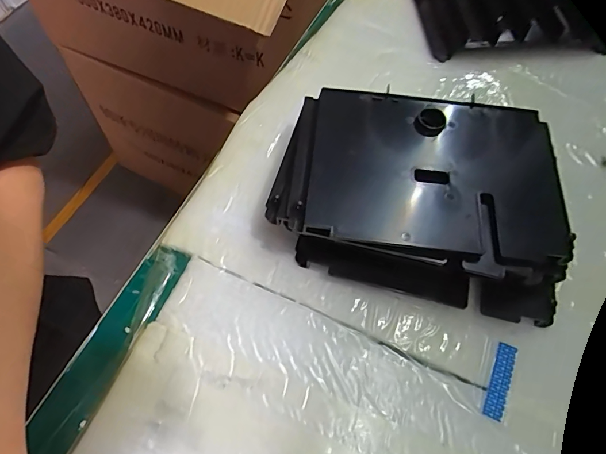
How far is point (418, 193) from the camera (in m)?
0.27
